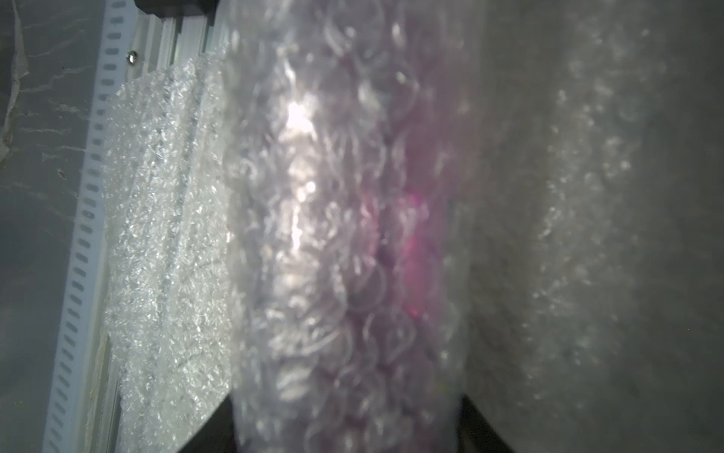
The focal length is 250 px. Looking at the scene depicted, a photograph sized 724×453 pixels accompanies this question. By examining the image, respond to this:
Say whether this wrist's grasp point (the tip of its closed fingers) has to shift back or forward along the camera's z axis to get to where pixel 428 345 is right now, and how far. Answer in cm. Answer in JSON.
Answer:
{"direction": "back", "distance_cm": 3.3}

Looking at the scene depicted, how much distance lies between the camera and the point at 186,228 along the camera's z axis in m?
0.16

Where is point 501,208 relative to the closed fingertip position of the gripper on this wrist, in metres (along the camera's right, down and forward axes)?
(0.060, -0.056, 0.006)

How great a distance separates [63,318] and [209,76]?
227 millimetres

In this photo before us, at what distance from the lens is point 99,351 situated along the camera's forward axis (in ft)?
0.64

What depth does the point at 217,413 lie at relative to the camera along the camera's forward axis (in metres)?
0.07

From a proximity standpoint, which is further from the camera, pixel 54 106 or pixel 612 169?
pixel 54 106

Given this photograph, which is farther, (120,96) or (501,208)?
(120,96)

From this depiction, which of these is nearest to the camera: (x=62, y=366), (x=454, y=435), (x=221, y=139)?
(x=454, y=435)

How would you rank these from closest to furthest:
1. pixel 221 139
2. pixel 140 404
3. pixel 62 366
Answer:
pixel 221 139 → pixel 140 404 → pixel 62 366

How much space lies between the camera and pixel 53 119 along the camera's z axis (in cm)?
22.2

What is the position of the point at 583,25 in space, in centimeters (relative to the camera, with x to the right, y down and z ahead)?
(8.5, -6.7, 9.2)

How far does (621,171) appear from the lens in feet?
0.29

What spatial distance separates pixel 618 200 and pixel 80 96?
347mm

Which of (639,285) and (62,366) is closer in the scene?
(639,285)

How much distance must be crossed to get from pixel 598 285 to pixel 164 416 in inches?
9.77

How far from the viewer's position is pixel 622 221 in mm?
88

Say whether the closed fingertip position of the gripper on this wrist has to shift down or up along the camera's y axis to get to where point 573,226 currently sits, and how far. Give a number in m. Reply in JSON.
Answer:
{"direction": "up", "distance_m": 0.049}

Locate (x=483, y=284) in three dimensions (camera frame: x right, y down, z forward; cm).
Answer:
(5.4, 2.4, 10.4)

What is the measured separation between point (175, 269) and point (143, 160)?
77mm

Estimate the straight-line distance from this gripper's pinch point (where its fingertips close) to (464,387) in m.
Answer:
0.05

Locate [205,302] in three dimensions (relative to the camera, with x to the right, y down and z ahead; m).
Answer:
(-0.090, 0.047, 0.158)

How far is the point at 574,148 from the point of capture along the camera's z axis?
9.3 centimetres

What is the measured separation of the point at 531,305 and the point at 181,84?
8.81 inches

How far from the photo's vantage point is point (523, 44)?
0.10 m

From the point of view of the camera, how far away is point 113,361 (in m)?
0.19

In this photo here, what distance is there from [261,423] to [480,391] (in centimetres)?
9.1
